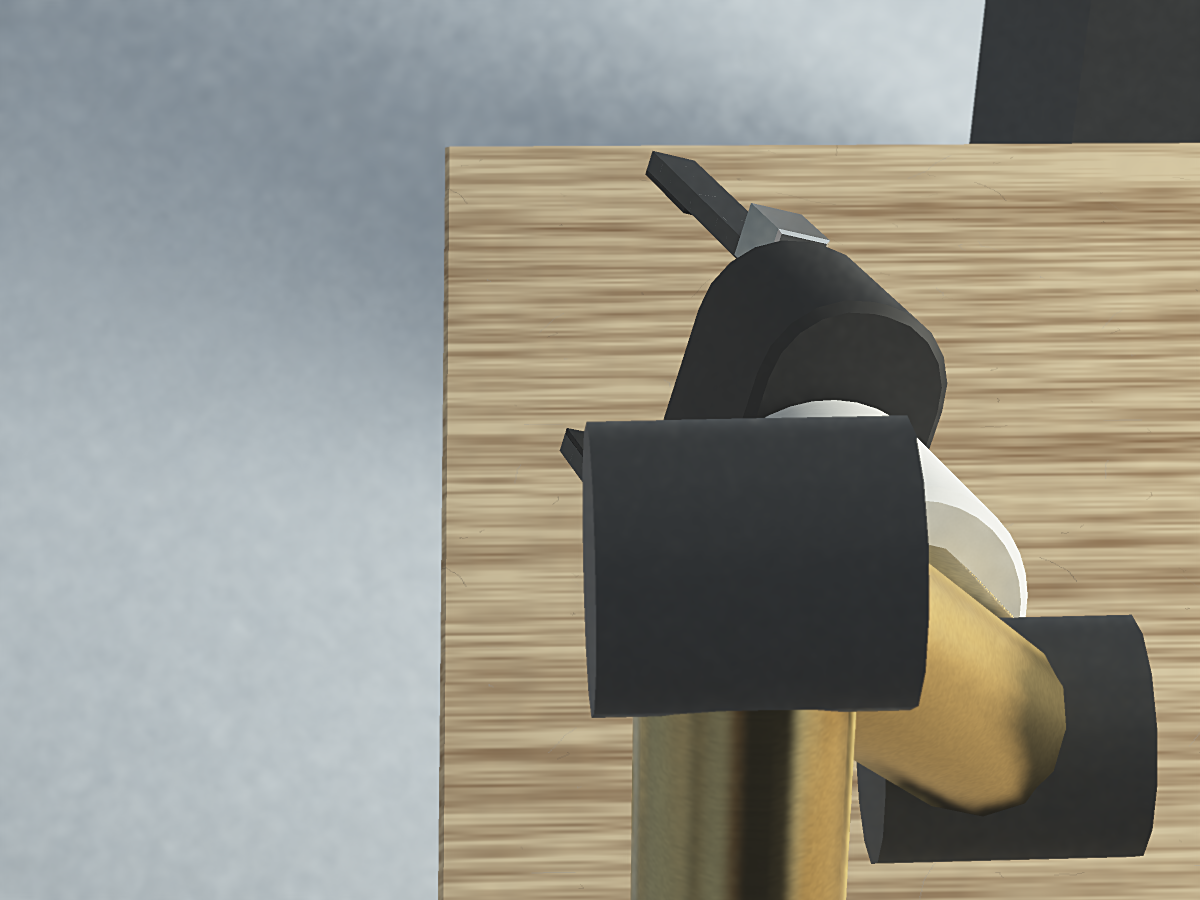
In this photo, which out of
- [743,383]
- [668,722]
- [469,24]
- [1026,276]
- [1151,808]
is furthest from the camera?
[469,24]

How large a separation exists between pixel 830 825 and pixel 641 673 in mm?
63

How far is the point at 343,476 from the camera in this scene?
238.3cm

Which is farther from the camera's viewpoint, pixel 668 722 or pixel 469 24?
pixel 469 24

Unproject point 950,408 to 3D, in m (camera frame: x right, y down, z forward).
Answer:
(0.143, -0.017, 1.383)

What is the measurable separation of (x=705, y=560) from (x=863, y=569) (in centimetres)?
3.0

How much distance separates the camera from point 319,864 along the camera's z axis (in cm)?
212.1

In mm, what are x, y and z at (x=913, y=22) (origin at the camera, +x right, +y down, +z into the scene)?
(259, -353, 2796)

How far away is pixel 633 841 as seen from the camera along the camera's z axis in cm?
69.5

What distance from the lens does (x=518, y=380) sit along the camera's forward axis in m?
1.392

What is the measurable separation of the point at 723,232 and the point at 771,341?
0.344 feet

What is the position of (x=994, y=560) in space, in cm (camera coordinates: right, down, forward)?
(10.1, 2.8, 86.8)

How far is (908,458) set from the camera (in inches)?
25.38

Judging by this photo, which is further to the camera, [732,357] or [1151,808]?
[732,357]

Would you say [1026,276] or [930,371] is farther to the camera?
[1026,276]

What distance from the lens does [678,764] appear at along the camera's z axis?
666mm

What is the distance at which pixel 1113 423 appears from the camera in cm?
137.8

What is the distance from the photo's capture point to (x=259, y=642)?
7.423 ft

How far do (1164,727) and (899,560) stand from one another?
0.643 meters

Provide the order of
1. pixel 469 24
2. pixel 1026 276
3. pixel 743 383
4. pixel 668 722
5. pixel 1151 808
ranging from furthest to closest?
pixel 469 24
pixel 1026 276
pixel 743 383
pixel 1151 808
pixel 668 722

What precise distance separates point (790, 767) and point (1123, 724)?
0.141 m

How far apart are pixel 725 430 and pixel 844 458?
2.5 cm

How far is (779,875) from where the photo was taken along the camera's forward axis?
67.6 centimetres
